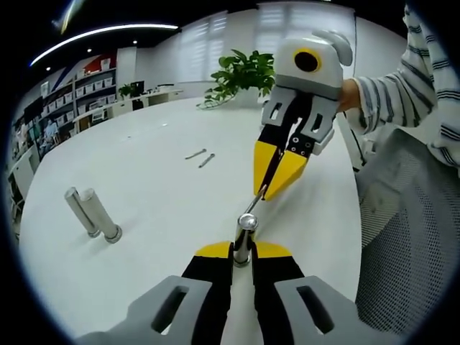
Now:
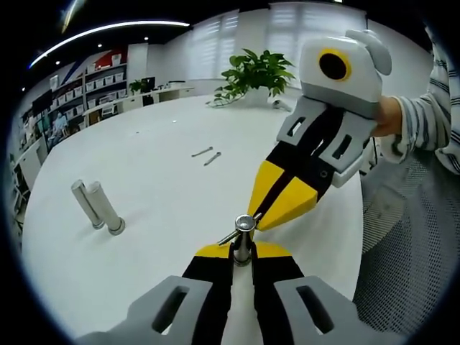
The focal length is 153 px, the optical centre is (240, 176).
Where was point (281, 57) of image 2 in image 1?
[270, 57]
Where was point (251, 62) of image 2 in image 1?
[241, 62]
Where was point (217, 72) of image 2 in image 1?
[206, 74]
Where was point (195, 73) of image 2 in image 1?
[184, 76]
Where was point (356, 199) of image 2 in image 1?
[352, 194]
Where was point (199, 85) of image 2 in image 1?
[188, 87]
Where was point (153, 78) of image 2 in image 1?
[142, 82]
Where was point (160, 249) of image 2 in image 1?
[159, 255]
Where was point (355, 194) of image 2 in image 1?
[350, 189]
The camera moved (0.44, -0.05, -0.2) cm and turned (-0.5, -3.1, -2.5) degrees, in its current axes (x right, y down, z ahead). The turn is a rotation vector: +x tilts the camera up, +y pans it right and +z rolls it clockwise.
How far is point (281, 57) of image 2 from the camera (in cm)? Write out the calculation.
Match in image 1: (270, 57)
Lens distortion: too large to triangulate
Estimated depth ≈ 62.2 cm
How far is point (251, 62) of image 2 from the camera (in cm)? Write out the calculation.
Match in image 1: (241, 62)
Lens distortion: too large to triangulate
Estimated depth ≈ 68.4 cm
